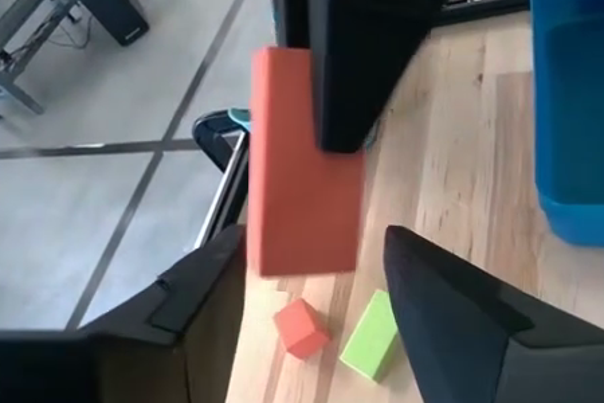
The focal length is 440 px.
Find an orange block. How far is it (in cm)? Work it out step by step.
Location: (305, 182)
Edges: (303, 273), (310, 61)
Apparent size = sqrt((310 - 303)^2 + (273 - 61)^2) = 212 px
Physical size: about 4.9 cm
Distance = focal length * physical size / apparent size = 440 * 4.9 / 212 = 10.2 cm
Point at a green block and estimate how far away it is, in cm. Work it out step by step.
Location: (368, 348)
Edges: (357, 325), (393, 343)
Apparent size = sqrt((393 - 357)^2 + (343 - 325)^2) = 40 px
Physical size: about 2.8 cm
Distance = focal length * physical size / apparent size = 440 * 2.8 / 40 = 30.8 cm
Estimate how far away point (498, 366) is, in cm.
6.1
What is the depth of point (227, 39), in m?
2.498
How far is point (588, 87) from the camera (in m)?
0.360
